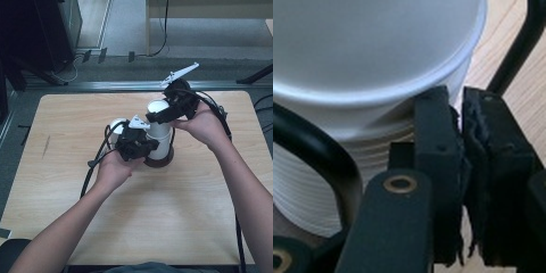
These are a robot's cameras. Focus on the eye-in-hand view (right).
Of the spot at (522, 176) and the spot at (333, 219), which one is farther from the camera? The spot at (333, 219)
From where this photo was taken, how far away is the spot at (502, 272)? 19.5 cm
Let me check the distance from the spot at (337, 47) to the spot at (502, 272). 15.7 cm
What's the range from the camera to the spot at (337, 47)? 7.3 cm
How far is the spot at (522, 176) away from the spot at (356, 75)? 3.8 cm
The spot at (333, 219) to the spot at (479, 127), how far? 9.0 cm
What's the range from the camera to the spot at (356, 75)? 7.9 cm
